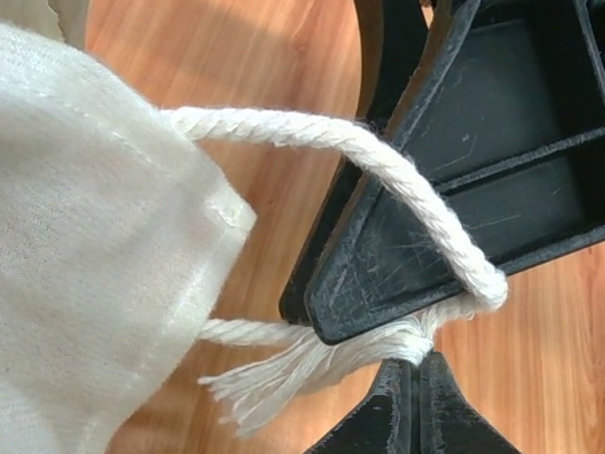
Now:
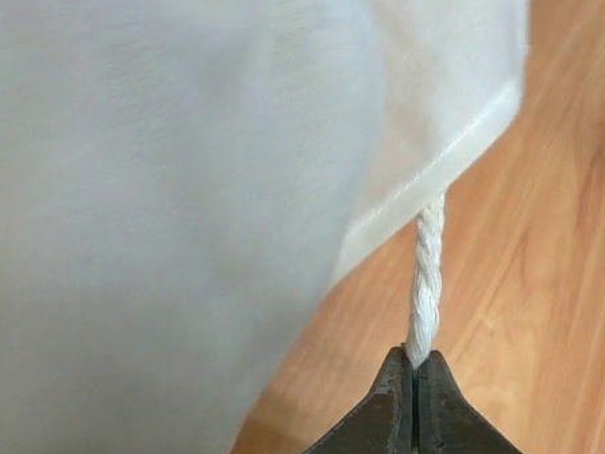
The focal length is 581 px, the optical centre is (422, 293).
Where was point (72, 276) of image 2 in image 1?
out of view
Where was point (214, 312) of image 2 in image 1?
out of view
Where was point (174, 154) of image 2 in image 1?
out of view
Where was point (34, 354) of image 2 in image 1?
out of view
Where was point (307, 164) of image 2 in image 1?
out of view
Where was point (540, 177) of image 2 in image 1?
hidden
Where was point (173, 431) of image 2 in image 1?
out of view
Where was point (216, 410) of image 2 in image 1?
out of view
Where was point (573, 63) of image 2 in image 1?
hidden
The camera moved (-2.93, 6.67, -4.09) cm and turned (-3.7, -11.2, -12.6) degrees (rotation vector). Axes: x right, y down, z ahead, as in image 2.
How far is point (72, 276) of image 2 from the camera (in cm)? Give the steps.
Same point in image 1: out of view, so can't triangulate
Depth ≈ 18.0 cm
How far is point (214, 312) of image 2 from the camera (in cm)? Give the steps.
Same point in image 1: out of view, so can't triangulate
Depth ≈ 20.2 cm
